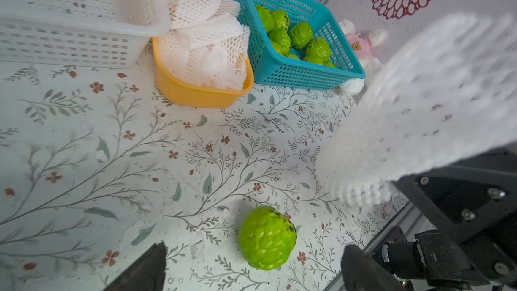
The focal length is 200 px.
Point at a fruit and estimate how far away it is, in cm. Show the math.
Pixel: (267, 233)
Endpoints: (242, 224), (289, 255)
Size in pixels = √((289 − 242)² + (255 − 224)²) = 56 px
Physical size ≈ 7.0 cm
Distance = focal length × physical size / size in pixels = 200 × 7.0 / 56 = 25.0 cm
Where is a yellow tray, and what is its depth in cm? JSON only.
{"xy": [186, 94], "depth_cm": 29.6}
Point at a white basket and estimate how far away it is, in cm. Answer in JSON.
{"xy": [103, 29], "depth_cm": 20.3}
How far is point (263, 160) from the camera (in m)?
0.366
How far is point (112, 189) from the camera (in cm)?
23.8
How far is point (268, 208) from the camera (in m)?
0.273
